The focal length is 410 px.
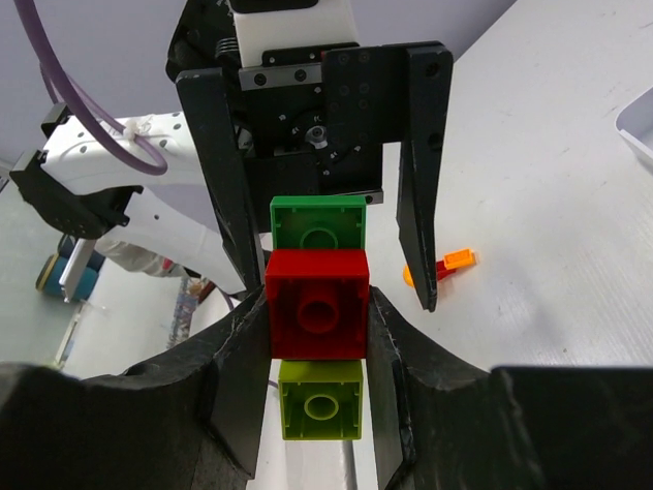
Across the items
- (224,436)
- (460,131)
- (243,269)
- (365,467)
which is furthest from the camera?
(460,131)

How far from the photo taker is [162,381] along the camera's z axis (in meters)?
0.063

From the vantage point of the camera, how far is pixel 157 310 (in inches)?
103.13

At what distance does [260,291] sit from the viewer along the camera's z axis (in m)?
0.135

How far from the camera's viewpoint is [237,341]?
92 mm

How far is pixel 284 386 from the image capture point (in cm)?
14.3

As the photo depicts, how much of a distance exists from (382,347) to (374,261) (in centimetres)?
53.4

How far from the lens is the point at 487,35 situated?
24.47 inches

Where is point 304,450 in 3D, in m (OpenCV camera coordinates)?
(-0.031, 0.285, 0.564)

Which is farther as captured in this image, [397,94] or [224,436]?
[397,94]

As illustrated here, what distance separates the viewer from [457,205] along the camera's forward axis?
525 millimetres

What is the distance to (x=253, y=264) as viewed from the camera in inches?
7.55

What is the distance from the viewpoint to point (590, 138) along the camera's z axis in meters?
0.410

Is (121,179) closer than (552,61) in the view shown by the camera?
Yes

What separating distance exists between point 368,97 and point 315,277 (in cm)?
11.8

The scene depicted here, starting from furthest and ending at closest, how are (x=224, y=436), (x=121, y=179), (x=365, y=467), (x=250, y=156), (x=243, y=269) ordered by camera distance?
(x=365, y=467) > (x=121, y=179) > (x=250, y=156) > (x=243, y=269) > (x=224, y=436)

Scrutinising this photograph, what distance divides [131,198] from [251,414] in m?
0.446

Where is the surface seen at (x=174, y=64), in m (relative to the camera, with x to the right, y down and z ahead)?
(-0.098, -0.116, 0.261)

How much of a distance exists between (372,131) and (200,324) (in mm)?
1021

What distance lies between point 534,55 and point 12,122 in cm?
90.1

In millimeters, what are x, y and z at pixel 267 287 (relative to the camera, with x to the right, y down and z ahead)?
(-18, 13, 127)

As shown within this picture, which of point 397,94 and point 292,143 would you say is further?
point 292,143

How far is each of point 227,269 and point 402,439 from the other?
1.768 ft
